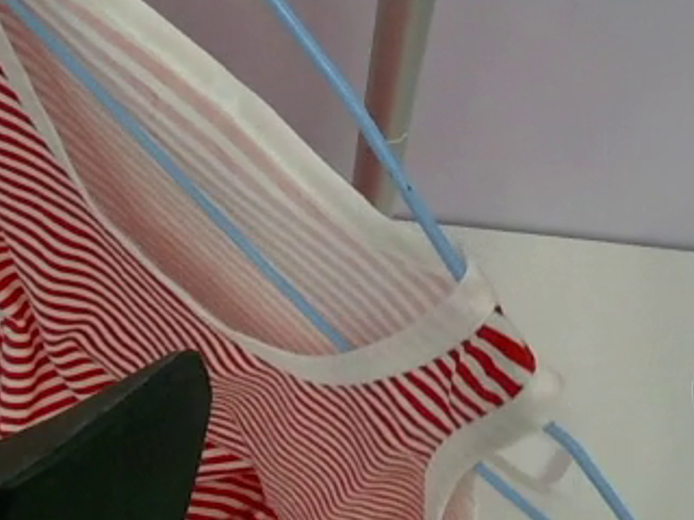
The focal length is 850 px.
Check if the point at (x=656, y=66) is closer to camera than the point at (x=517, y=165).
Yep

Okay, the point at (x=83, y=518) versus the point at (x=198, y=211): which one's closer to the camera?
The point at (x=83, y=518)

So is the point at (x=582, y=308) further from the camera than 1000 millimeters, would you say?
Nope

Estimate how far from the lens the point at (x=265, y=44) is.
523 millimeters

